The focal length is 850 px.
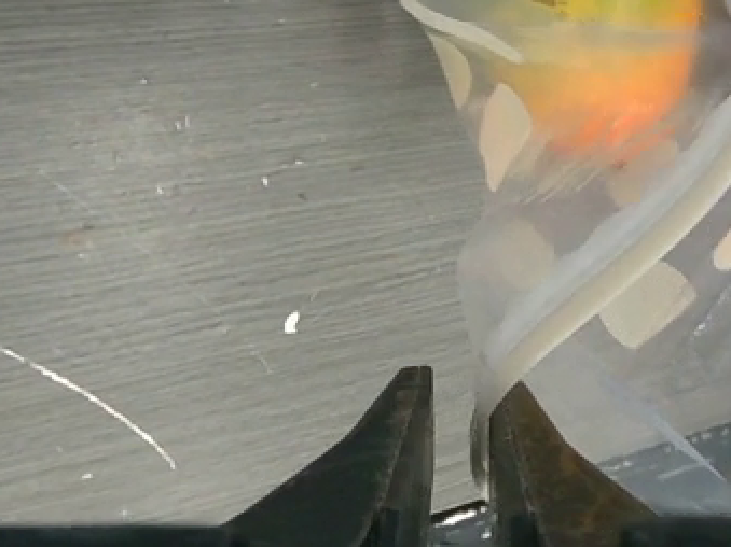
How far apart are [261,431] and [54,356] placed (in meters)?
0.083

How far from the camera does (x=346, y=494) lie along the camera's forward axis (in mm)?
90

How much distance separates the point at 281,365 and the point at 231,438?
36 millimetres

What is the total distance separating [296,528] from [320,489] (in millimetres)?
11

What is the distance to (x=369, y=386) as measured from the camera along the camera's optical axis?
349 mm

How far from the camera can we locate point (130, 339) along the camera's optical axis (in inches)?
12.00

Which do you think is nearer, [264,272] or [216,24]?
[216,24]

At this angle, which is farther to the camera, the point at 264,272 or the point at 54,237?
the point at 264,272

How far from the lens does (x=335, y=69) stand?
0.289m

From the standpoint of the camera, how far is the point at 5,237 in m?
0.277

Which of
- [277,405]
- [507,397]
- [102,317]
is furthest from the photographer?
[277,405]

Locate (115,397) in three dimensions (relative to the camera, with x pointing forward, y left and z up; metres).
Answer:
(0.313, 0.088, -0.044)

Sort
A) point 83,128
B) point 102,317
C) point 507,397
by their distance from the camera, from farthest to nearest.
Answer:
point 102,317 > point 83,128 > point 507,397

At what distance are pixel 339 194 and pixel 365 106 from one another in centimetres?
3.3

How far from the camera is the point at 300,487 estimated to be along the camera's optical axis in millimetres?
92

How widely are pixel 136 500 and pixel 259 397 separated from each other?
0.200ft

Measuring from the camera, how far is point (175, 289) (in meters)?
0.303

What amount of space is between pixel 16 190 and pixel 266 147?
0.255 ft

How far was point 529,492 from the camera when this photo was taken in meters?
0.089

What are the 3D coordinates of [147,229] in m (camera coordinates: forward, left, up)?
(0.291, 0.071, 0.015)

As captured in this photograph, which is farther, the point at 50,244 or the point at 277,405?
the point at 277,405

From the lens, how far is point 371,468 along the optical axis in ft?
0.318

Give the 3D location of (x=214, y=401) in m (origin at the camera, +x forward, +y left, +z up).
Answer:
(0.327, 0.056, -0.049)
